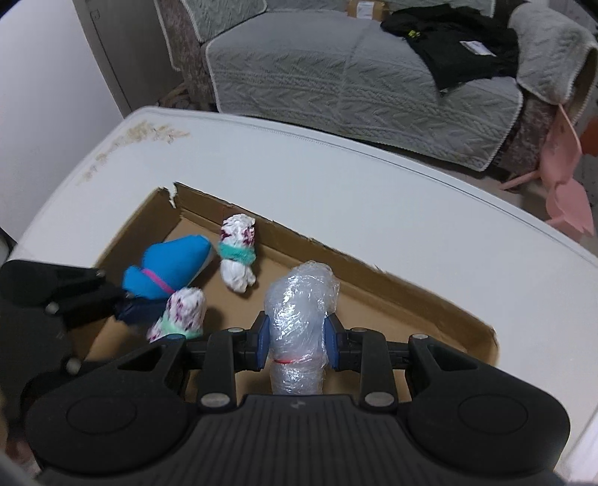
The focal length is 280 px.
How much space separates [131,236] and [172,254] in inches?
2.33

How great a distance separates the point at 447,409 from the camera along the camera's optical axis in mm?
51

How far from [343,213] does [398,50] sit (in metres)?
0.637

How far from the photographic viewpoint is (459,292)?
0.202m

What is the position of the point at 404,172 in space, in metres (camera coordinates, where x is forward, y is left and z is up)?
(0.258, -0.102, 0.095)

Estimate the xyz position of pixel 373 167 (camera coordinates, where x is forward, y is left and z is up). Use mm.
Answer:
(266, -70, 101)

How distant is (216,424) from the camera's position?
1.93 inches

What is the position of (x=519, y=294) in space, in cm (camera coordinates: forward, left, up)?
(19.1, -19.1, -2.5)

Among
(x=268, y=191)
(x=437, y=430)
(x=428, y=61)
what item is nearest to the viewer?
(x=437, y=430)

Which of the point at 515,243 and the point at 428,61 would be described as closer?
the point at 515,243

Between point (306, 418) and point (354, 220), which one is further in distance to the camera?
point (354, 220)

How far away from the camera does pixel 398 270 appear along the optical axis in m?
0.218

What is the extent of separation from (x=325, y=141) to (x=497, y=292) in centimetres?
23.6

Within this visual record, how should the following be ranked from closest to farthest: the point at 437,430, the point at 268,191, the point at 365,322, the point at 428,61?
the point at 437,430 → the point at 365,322 → the point at 268,191 → the point at 428,61

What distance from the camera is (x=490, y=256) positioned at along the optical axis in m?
0.210

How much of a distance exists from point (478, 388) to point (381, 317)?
138mm

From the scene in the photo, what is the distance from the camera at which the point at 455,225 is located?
0.747 ft

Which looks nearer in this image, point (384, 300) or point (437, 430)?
point (437, 430)

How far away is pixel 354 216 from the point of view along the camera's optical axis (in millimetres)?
245

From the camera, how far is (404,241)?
22.8cm

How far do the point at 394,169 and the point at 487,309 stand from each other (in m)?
0.163

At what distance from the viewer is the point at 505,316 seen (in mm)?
186
